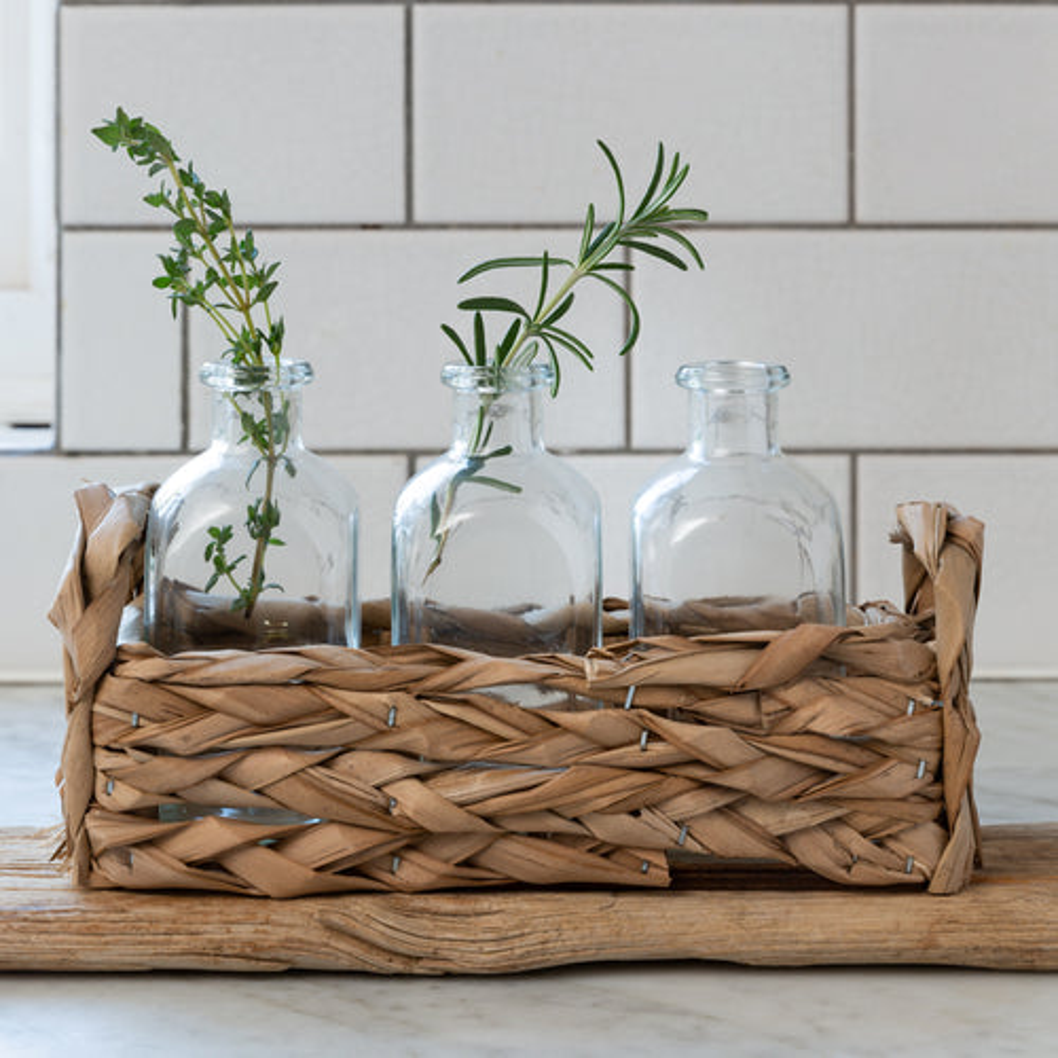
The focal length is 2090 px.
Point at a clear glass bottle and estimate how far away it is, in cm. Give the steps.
Pixel: (238, 536)
Opposite edges: (242, 648), (267, 369)
Size in the image = sqrt((267 - 242)^2 + (648 - 369)^2) = 280 px
Physical size: about 7.7 cm
Depth = focal length * physical size / size in the image = 2090 * 7.7 / 280 = 57.5 cm
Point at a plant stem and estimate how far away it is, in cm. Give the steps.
Pixel: (267, 405)
Opposite edges: (170, 159), (250, 616)
Size in the image = sqrt((250 - 170)^2 + (616 - 159)^2) = 464 px
Physical size: about 12.7 cm
Depth = focal length * physical size / size in the image = 2090 * 12.7 / 464 = 57.2 cm
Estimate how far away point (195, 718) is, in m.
0.521
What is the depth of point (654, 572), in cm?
57.3
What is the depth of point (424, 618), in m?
0.570
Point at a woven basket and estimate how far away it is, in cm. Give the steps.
Pixel: (508, 764)
Opposite edges: (64, 752), (978, 739)
Size in the image = sqrt((978 - 64)^2 + (752 - 739)^2) = 914 px
Physical size: about 22.9 cm
Depth = focal length * physical size / size in the image = 2090 * 22.9 / 914 = 52.4 cm
